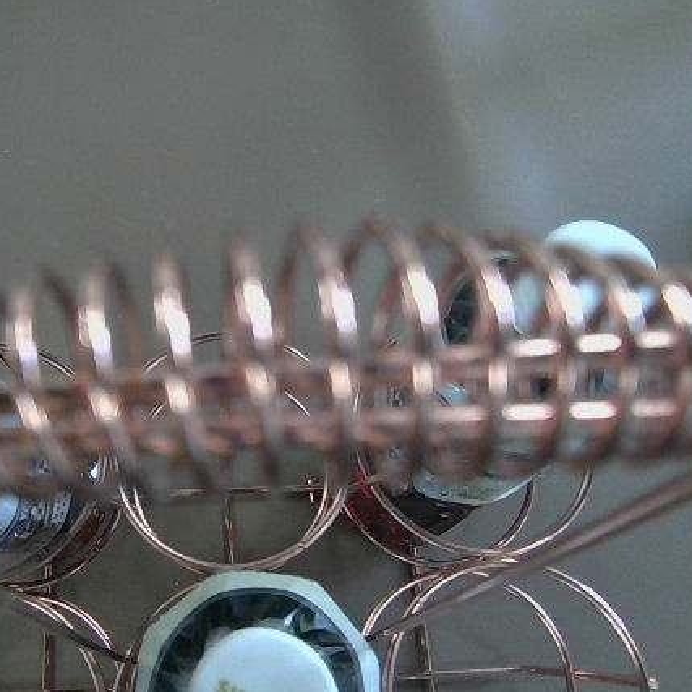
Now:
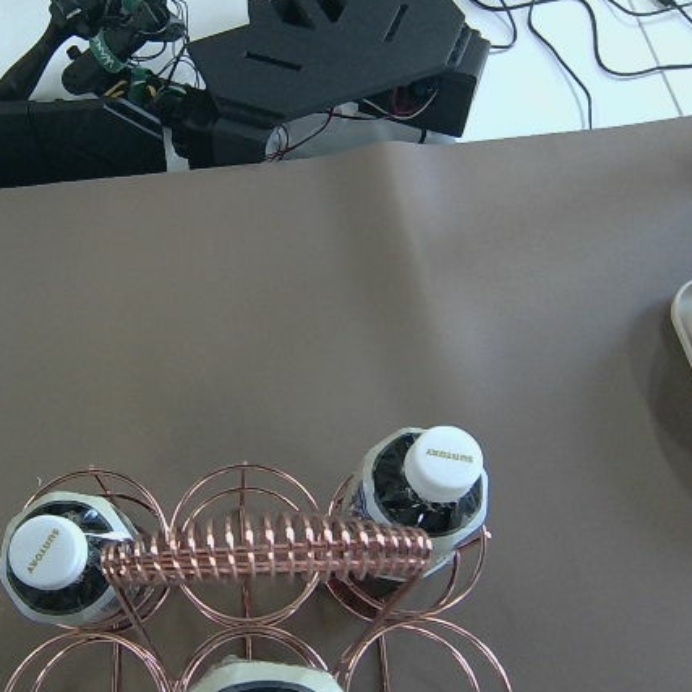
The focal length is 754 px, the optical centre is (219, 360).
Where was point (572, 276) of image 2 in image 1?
[662, 103]
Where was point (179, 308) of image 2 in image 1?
[133, 146]
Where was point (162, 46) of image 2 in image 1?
out of view
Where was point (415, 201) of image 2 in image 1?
[452, 7]
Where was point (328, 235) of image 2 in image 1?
[335, 50]
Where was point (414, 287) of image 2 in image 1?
[452, 117]
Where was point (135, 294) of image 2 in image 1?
[73, 127]
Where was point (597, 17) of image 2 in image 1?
out of view
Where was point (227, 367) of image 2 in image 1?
[201, 223]
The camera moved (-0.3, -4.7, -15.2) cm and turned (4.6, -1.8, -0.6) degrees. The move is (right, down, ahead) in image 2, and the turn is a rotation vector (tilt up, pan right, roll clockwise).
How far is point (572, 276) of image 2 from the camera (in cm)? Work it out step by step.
Match in image 1: (662, 103)
Lens distortion: small
With the camera's turn undone = (662, 103) rotated by (-4.6, 1.8, 0.6) degrees = (686, 169)
Disparity in x = 686 - 572 = 114 px
Pixels from centre = 686 - 219 = 467 px
Depth = (focal length * move right - pixels from centre * move ahead) / disparity = (754 * (-0.3) - 467 * (-15.2)) / 114 = (-226.2 - (-7098.4)) / 114 = 6872.2 / 114 = 60.3 cm
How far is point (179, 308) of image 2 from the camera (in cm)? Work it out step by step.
Match in image 1: (133, 146)
Lens distortion: small
With the camera's turn undone = (133, 146) rotated by (-4.6, 1.8, 0.6) degrees = (160, 210)
Disparity in y = 210 - 308 = -98 px
Pixels from centre = 210 - 360 = -150 px
Depth = (focal length * move down - pixels from centre * move ahead) / disparity = (754 * (-4.7) - (-150) * (-15.2)) / (-98) = (-3543.8 - 2280) / (-98) = -5823.8 / (-98) = 59.4 cm
